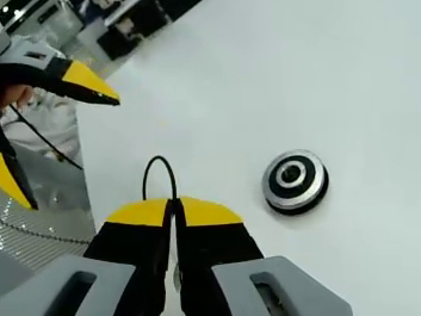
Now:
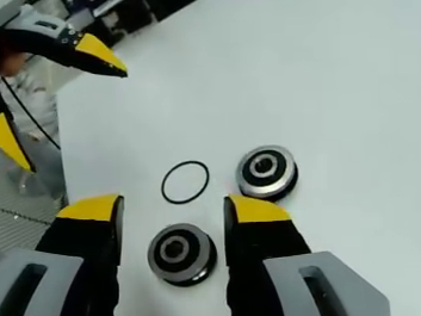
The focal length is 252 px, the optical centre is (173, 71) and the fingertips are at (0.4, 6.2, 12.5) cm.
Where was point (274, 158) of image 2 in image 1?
[302, 164]
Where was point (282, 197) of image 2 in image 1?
[311, 207]
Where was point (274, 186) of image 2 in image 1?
[303, 197]
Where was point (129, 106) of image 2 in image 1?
[149, 118]
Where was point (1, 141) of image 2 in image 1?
[1, 181]
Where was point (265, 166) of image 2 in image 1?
[292, 174]
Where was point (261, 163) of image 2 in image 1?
[288, 172]
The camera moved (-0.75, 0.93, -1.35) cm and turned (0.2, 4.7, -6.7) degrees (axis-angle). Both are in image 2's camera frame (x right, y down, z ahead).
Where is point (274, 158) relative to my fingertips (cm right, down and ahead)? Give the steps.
Match in image 1: (302, 164)
Lens distortion: too large to triangulate
Estimated depth: about 15.5 cm
Right of the camera: about 6.9 cm
Down from the camera: about 5.9 cm
From the fingertips = (right, down, depth) - fingertips = (6.9, 5.9, 15.5) - (0.4, 6.2, 12.5) = (6.5, -0.3, 3.0) cm
Between the fingers? no
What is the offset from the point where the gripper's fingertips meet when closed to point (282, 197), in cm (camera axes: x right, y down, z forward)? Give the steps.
Match in image 1: (311, 207)
Lens distortion: too large to triangulate
Estimated depth: about 14.3 cm
Right of the camera: about 7.3 cm
Down from the camera: about 8.5 cm
From the fingertips = (right, down, depth) - fingertips = (7.3, 8.5, 14.3) - (0.4, 6.2, 12.5) = (6.9, 2.3, 1.8) cm
Between the fingers? no
